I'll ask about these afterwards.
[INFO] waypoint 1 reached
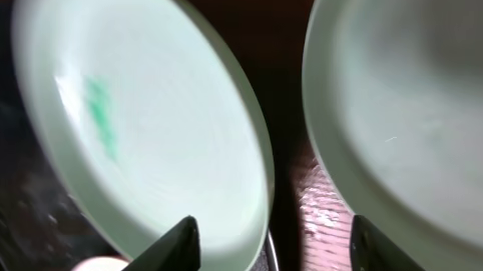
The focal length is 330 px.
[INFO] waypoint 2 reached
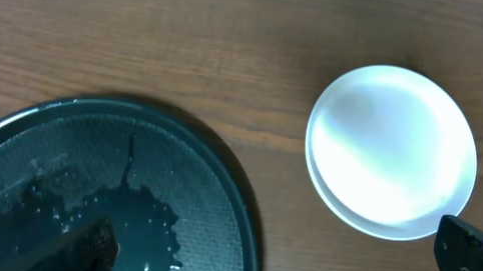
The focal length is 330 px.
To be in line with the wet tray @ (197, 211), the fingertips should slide eight centimetres left.
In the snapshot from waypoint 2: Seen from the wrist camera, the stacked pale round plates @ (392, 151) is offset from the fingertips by thirteen centimetres right.
